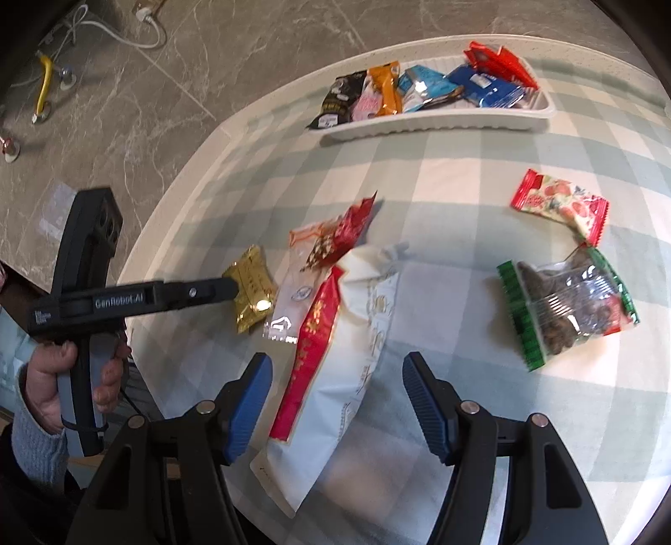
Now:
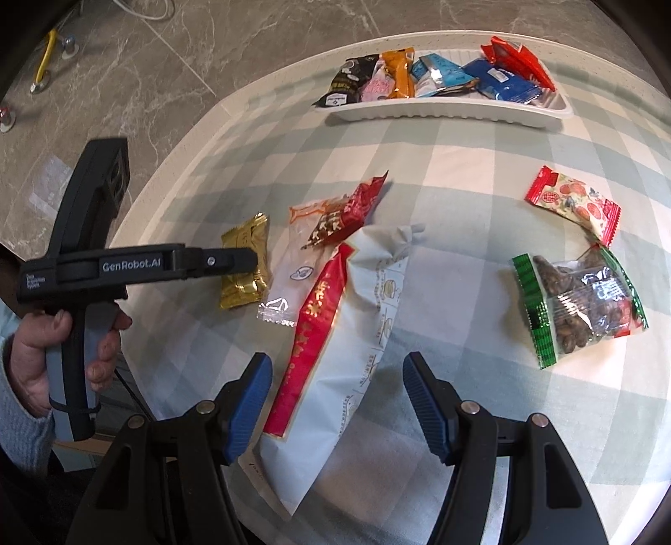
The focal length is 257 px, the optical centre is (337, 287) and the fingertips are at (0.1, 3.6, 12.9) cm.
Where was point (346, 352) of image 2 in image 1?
[342, 364]
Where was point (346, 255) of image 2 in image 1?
[338, 276]
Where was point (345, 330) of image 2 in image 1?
[342, 343]
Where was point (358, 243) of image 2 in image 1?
[348, 264]
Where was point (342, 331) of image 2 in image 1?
[339, 345]
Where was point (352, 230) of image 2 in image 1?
[343, 252]
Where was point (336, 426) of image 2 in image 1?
[335, 430]
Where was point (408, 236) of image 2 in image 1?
[393, 255]
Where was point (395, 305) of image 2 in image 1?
[386, 319]
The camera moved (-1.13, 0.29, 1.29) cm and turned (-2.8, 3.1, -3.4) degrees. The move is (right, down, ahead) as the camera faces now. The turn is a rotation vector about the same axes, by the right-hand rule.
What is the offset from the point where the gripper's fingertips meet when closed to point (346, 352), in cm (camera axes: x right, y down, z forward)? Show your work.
Same point in image 1: (342, 364)
Lens distortion: small
Corrected for the turn = (342, 364) rotated by (2.8, -3.1, 3.4) degrees = (324, 350)
Shift in x = 324 − 346 = -22 px
Pixels from centre = 324 − 337 = -13 px
Depth = (focal length × move right − pixels from centre × move ahead) / shift = (257 × (-1.13) − (-13) × 1.29) / (-22) = (-290.41 − (-16.77)) / (-22) = -273.64 / (-22) = 12.4 cm
Right of the camera = (x − centre x) × depth / focal length = (346 − 337) × 12.4 / 257 = 0.4 cm
Down from the camera = (y − centre y) × depth / focal length = (352 − 287) × 12.4 / 257 = 3.1 cm
From the fingertips = (right, down, depth) − fingertips = (0.4, 3.1, 12.4) − (0.1, 3.6, 12.9) = (0.3, -0.5, -0.5) cm
Would closing now pinch that exact spot? yes
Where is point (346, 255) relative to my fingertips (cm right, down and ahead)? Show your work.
Same point in image 1: (338, 276)
Lens distortion: small
Corrected for the turn = (338, 276) rotated by (2.8, -3.1, 3.4) degrees = (325, 263)
Shift in x = 325 − 346 = -21 px
Pixels from centre = 325 − 337 = -12 px
Depth = (focal length × move right − pixels from centre × move ahead) / shift = (257 × (-1.13) − (-12) × 1.29) / (-21) = (-290.41 − (-15.48)) / (-21) = -274.93 / (-21) = 13.1 cm
Right of the camera = (x − centre x) × depth / focal length = (346 − 337) × 13.1 / 257 = 0.5 cm
Down from the camera = (y − centre y) × depth / focal length = (255 − 287) × 13.1 / 257 = -1.6 cm
From the fingertips = (right, down, depth) − fingertips = (0.5, -1.6, 13.1) − (0.1, 3.6, 12.9) = (0.4, -5.2, 0.2) cm
Would closing now pinch that exact spot? no
